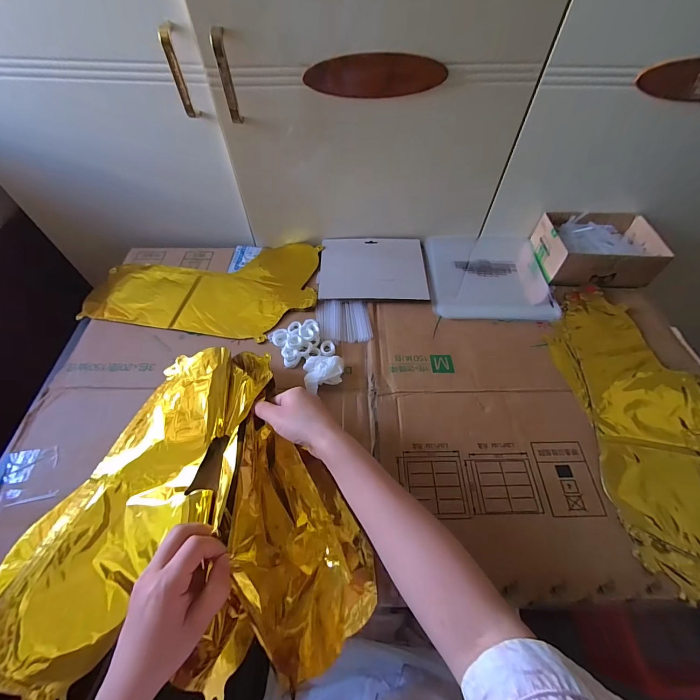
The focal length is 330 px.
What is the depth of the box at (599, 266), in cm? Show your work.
Opposite edges: (532, 249), (671, 250)
Actual span ≈ 25.7 cm
Span in pixels = sqrt((671 - 532)^2 + (250 - 249)^2) = 139 px
Depth = focal length * actual span / span in pixels = 330 * 25.7 / 139 = 61.0 cm
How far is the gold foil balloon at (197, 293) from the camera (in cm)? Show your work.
Opposite edges: (78, 317), (310, 288)
Actual span ≈ 42.0 cm
Span in pixels = sqrt((310 - 78)^2 + (317 - 288)^2) = 234 px
Depth = focal length * actual span / span in pixels = 330 * 42.0 / 234 = 59.2 cm
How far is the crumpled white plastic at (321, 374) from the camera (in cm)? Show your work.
Opposite edges: (303, 368), (343, 368)
Actual span ≈ 5.9 cm
Span in pixels = 343 - 303 = 40 px
Depth = focal length * actual span / span in pixels = 330 * 5.9 / 40 = 48.7 cm
